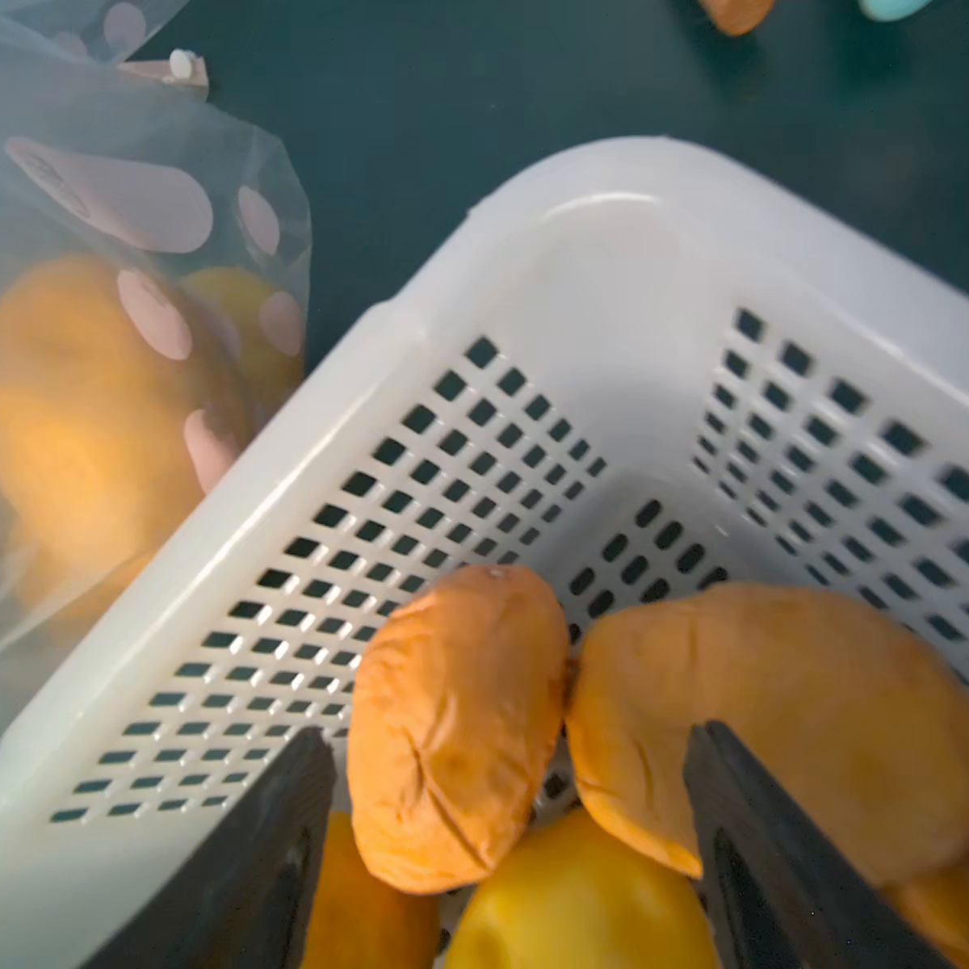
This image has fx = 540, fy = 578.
I need to point straight at the basket at pixel column 603, row 242. How much left/right, how much up/down?
A) 0.021 m right, 0.075 m down B) 0.021 m left, 0.075 m up C) 0.021 m left, 0.075 m down D) 0.021 m right, 0.075 m up
D

so is the wrinkled potato at pixel column 453, row 730 left of the tool tip or what
A) Yes B) No
A

Along the approach direction, how far must the gripper still advance to reach the wrinkled potato at pixel column 453, row 730?
A) 0.048 m B) 0.104 m C) 0.023 m
C

Looking down the gripper's axis, how far ahead of the tips is the basket at pixel column 603, row 242?
A) 0.060 m B) 0.090 m C) 0.040 m
A

